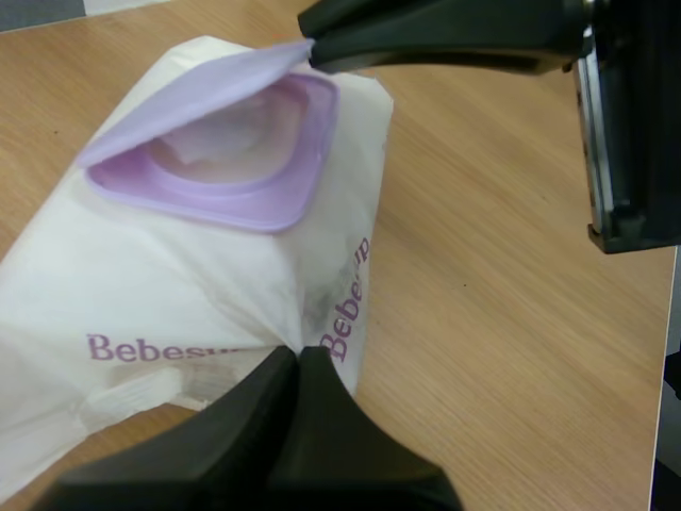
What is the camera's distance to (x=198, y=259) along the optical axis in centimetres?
12.4

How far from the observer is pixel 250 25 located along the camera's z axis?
327 millimetres

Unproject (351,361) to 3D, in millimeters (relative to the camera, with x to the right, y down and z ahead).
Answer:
(1, 38, 146)

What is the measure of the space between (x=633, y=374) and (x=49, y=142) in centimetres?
36.9

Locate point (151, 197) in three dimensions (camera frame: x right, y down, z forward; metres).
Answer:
(-0.062, -0.018, 0.131)

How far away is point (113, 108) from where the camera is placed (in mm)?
236

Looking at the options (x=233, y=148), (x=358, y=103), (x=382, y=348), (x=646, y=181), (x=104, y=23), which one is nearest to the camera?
(x=646, y=181)

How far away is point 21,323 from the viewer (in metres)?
0.107

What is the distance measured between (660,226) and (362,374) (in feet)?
0.450

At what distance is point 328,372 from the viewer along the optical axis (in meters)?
0.098

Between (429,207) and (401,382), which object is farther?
(429,207)

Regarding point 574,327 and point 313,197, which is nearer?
point 313,197

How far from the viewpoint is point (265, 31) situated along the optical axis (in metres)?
0.330

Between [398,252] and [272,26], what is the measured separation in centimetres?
22.5

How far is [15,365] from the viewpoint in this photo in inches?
4.23

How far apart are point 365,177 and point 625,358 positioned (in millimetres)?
224

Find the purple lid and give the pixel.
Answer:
[197,102]

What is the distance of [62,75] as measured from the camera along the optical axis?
0.235 m
